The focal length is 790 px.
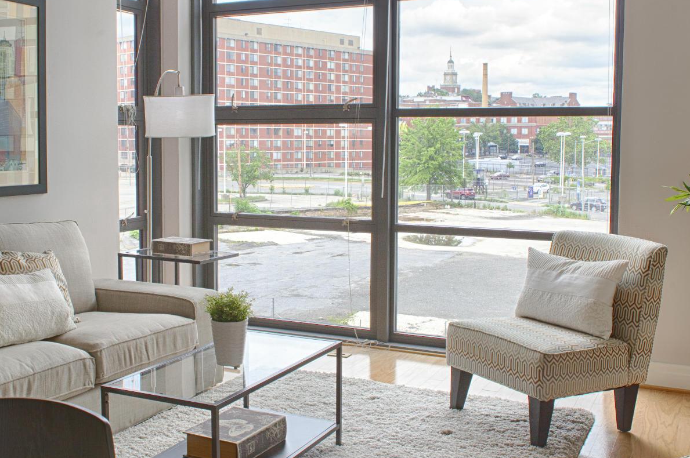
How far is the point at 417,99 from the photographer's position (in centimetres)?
486

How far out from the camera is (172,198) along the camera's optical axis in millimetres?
5312

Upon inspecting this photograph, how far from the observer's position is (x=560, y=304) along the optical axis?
3.61 meters

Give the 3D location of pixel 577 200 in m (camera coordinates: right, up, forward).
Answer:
(1.31, 0.16, 4.53)

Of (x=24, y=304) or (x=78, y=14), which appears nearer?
(x=24, y=304)

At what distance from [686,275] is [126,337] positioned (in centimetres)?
281

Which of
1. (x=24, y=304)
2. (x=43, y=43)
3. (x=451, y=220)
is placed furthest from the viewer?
(x=451, y=220)

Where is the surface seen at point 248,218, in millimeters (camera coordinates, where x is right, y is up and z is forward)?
(-655, 74, 5350)

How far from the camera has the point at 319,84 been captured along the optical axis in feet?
16.7

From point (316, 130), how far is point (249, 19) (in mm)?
885

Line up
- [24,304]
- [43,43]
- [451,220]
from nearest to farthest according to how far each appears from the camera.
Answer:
[24,304], [43,43], [451,220]

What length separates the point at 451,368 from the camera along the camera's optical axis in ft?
12.2

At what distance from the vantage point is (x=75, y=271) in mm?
3887

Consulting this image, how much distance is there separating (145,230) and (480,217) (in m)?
2.21

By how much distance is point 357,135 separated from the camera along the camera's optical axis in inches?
198

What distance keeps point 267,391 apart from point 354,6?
2.44m

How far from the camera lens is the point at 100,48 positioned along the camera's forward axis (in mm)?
4536

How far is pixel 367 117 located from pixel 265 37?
2.97 ft

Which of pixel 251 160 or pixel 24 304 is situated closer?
pixel 24 304

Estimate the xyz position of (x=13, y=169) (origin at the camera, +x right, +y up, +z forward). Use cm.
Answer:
(-169, 30, 396)

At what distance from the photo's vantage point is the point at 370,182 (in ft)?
16.5

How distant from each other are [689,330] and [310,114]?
99.9 inches
